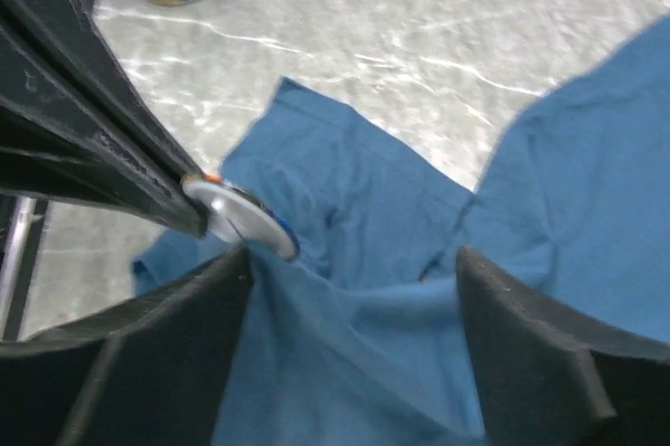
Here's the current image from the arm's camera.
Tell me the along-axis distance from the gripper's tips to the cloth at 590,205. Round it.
11 centimeters.
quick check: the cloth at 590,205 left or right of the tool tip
Right.
